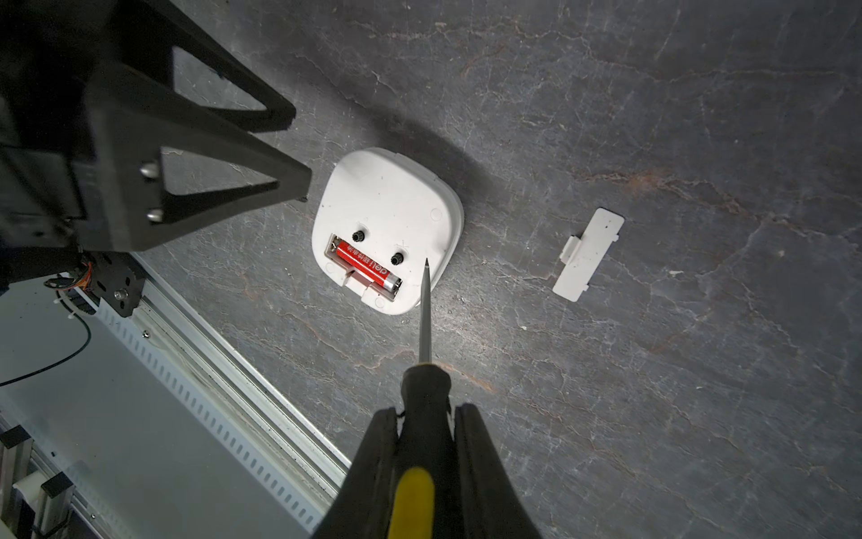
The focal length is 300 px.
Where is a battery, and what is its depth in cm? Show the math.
Pixel: (348, 253)
Endpoints: (332, 243), (397, 287)
Apparent span = sqrt((397 - 332)^2 + (287 - 243)^2) = 78 px
True span ≈ 5.5 cm
Distance = focal length * true span / apparent span = 300 * 5.5 / 78 = 21.2 cm
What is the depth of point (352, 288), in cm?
21.7
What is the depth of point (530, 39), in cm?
18.0
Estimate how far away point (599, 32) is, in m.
0.170
